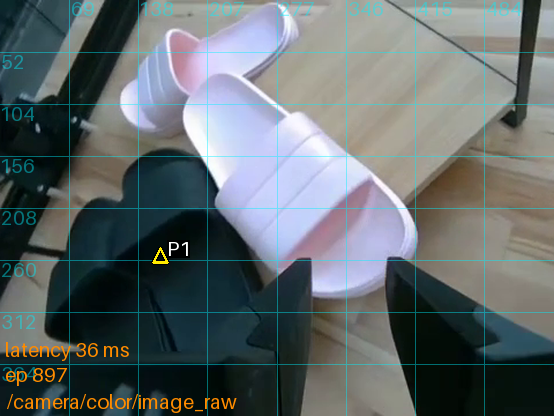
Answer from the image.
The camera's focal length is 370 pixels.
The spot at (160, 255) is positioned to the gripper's left.
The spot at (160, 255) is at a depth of 31 centimeters.
